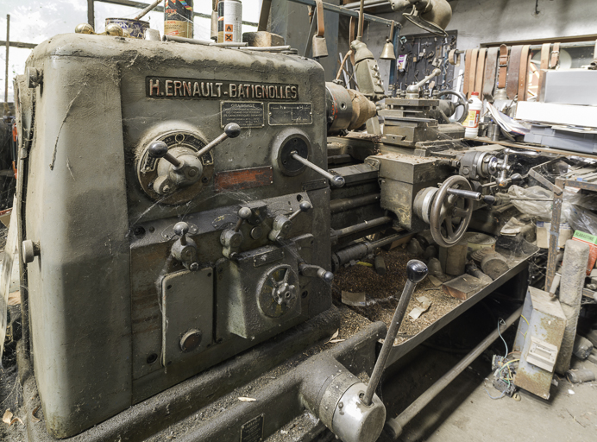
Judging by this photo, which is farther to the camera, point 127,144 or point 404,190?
point 404,190

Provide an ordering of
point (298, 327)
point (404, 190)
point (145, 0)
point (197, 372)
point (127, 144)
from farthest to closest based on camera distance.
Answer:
point (145, 0) > point (404, 190) > point (298, 327) > point (197, 372) > point (127, 144)

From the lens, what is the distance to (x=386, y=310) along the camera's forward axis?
1.80 metres

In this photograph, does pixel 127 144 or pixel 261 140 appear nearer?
pixel 127 144

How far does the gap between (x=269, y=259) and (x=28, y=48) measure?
12.6 ft

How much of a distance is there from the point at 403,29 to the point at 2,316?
21.4 feet

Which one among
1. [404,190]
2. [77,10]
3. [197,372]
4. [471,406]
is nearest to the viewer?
[197,372]

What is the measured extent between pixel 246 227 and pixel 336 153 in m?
1.09

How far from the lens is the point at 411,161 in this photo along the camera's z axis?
5.68 ft

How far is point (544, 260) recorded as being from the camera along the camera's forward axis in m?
2.59

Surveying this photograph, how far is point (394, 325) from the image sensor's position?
908 mm

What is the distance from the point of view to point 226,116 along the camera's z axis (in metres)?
1.04

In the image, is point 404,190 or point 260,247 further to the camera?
point 404,190

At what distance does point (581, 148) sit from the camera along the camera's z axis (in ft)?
8.55

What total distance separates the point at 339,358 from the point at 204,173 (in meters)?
0.76

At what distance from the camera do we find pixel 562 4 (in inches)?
180

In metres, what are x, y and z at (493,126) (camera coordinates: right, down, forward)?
(1.63, -0.79, 3.23)

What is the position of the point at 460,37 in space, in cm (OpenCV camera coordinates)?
(229, -260, 547)

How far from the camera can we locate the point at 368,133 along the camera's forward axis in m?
2.27

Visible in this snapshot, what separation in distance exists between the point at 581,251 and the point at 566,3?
13.2ft

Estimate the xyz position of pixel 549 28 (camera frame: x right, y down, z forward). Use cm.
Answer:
(306, -234, 471)

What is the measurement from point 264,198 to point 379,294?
987 mm

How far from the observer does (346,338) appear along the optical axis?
1396 mm
